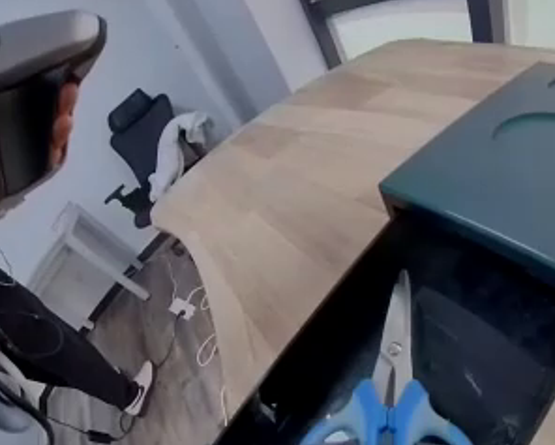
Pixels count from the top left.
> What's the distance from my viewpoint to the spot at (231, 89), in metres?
2.278 metres
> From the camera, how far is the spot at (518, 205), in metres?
0.114 metres
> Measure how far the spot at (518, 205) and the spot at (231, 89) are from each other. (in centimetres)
243.0 centimetres
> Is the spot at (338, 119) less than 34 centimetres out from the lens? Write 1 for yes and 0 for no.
0
